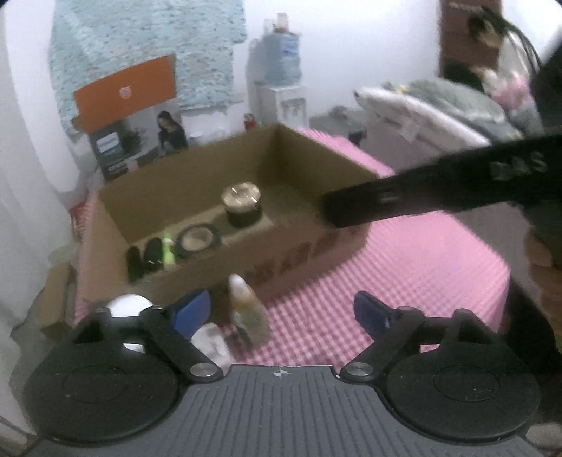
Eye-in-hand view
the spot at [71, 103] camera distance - 112.1 centimetres.
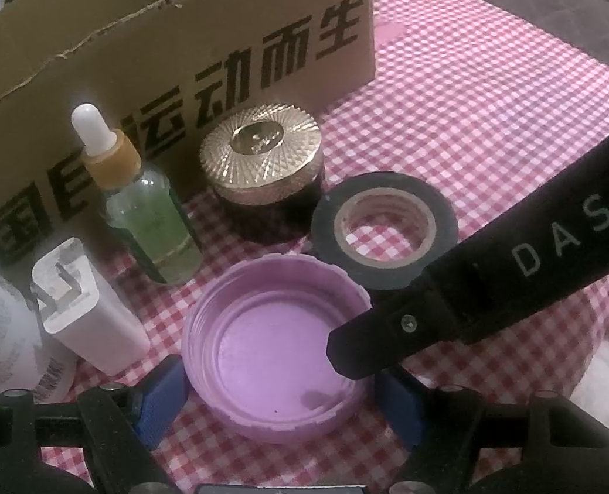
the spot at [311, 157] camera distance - 18.7 centimetres.
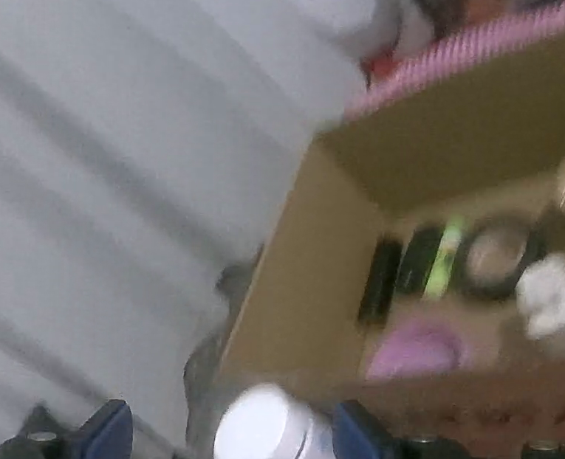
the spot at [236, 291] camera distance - 151.8 centimetres.
